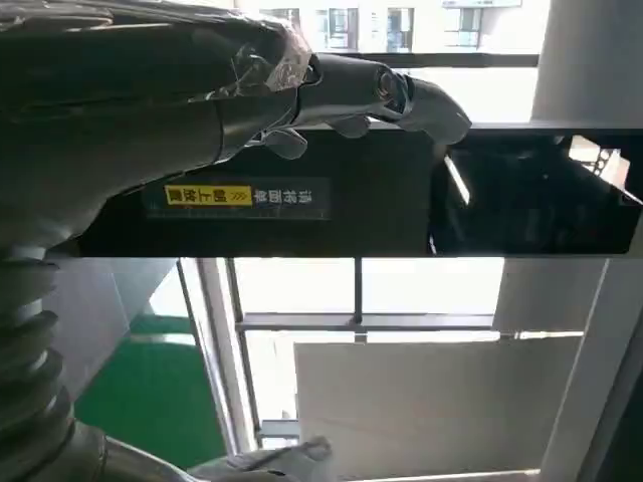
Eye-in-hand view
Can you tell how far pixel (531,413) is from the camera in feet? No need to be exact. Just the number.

10

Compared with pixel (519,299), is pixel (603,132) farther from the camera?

no

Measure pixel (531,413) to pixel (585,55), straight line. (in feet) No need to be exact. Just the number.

8

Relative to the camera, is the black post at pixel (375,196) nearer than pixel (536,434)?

yes

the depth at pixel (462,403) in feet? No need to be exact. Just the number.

10

